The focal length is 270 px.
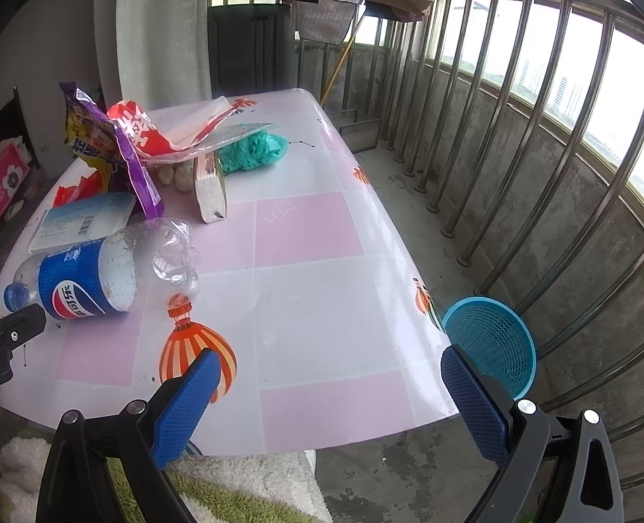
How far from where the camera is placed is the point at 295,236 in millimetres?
254

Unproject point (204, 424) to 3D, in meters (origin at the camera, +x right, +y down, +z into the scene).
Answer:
(-0.075, 0.103, 0.139)

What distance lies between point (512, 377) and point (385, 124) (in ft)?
5.096

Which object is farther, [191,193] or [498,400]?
[191,193]

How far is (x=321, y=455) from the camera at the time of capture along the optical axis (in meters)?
0.497

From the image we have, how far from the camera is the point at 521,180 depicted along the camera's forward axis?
692 mm

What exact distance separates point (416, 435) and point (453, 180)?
0.950 metres

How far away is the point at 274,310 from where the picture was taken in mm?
201

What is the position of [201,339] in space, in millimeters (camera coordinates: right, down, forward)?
(-88, 56, 180)

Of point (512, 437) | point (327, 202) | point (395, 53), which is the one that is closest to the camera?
point (512, 437)

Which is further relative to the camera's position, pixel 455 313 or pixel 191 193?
pixel 455 313

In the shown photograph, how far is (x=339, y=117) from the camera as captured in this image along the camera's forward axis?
1381 millimetres

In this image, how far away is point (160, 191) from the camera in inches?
11.83

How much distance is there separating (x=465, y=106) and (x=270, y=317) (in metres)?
1.005

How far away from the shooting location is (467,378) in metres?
0.081

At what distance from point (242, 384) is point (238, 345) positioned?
29 mm

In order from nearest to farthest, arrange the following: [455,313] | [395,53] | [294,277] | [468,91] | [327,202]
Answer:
[294,277] < [327,202] < [455,313] < [468,91] < [395,53]

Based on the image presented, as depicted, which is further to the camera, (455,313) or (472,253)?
(472,253)

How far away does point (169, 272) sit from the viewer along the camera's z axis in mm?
159

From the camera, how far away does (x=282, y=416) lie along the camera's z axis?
14.9cm

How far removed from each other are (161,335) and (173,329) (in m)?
0.012

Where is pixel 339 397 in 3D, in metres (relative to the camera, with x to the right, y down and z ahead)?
(0.011, 0.087, 0.159)

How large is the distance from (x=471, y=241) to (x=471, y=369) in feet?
3.013
